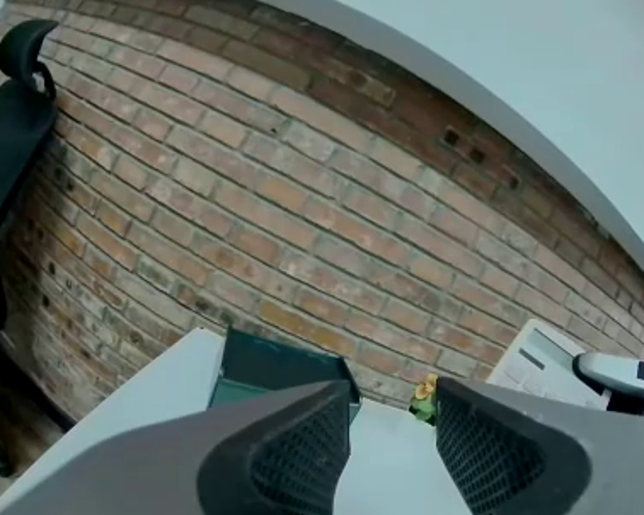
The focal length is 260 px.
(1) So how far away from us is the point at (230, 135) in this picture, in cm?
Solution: 55.0 cm
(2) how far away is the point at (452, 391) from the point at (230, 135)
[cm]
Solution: 61.8 cm
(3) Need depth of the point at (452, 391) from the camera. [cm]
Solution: 9.2 cm
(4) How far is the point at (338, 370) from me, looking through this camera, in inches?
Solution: 20.4 in
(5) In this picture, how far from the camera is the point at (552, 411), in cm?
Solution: 5.2 cm
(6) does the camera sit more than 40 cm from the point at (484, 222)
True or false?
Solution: True
